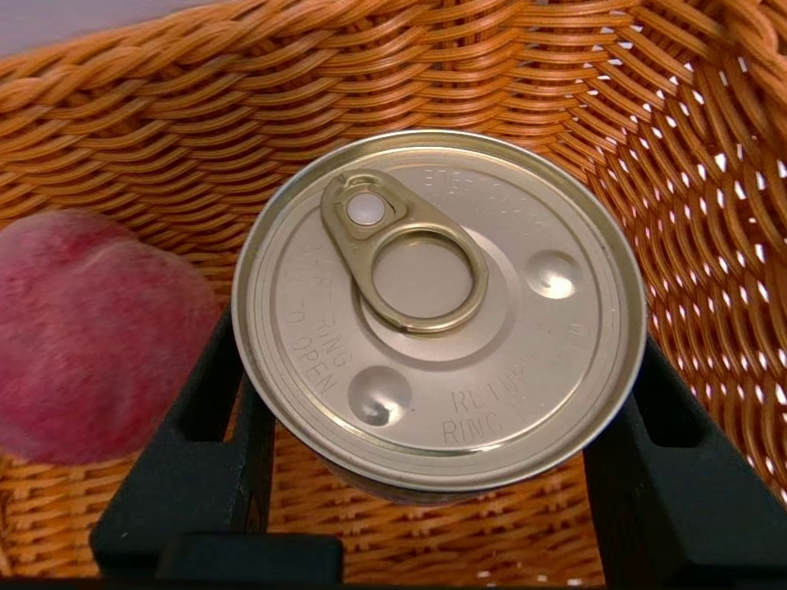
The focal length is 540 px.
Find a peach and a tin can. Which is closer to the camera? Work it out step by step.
Peach: at (75, 334), depth ≈ 13.3 cm
Tin can: at (439, 309), depth ≈ 8.6 cm
Depths: 8.6 < 13.3
Answer: tin can
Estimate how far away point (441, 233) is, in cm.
9.0
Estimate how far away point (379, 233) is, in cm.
9.1
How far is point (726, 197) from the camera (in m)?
0.131
